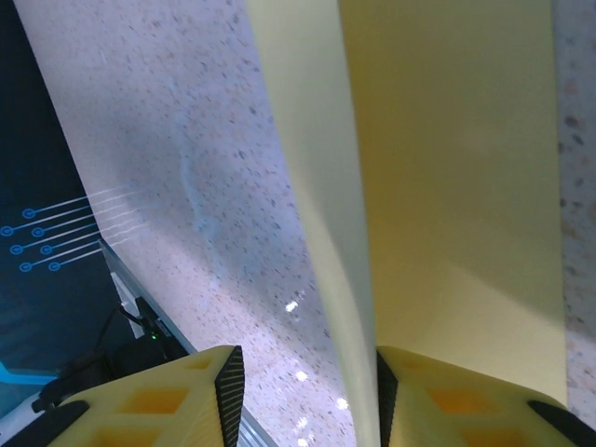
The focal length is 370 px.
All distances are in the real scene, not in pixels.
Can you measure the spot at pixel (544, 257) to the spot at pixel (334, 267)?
~3.5 in
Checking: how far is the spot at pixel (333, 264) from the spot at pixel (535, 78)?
~4.1 in
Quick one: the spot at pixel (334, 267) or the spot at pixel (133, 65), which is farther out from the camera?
The spot at pixel (133, 65)
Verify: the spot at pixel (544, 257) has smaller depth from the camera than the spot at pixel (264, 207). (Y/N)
Y
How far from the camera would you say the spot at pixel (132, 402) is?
~2.6 in
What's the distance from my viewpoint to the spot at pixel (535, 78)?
~3.0 in
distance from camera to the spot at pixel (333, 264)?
~6.4 in
